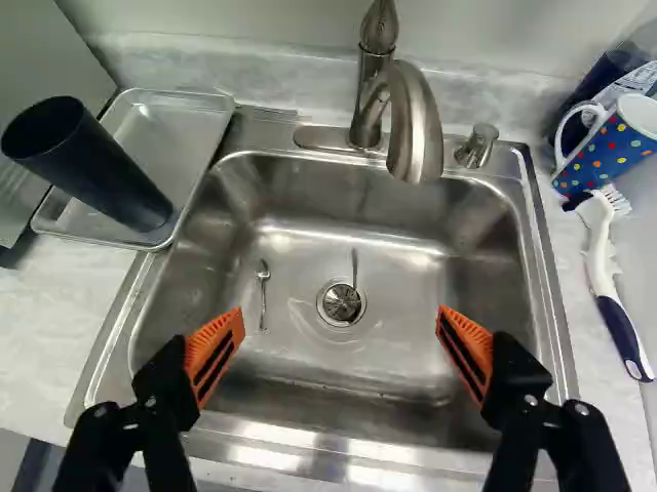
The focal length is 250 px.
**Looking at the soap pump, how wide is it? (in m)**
approximately 0.045 meters

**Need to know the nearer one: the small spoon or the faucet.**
the faucet

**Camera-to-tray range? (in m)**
approximately 0.481 meters

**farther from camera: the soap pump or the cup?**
the soap pump

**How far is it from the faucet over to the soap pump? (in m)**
approximately 0.275 meters

